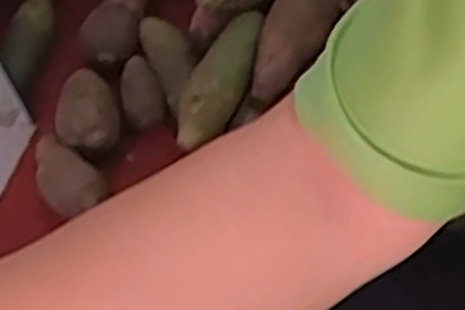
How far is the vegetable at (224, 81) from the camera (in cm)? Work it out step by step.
Edges: (255, 11), (185, 151)
Real size ≈ 17.9 cm
Size in the image = √((255 - 185)² + (151 - 11)²) = 157 px
Focal length ≈ 760 px
Distance = focal length · real size / size in the image = 760 · 17.9 / 157 = 86.6 cm
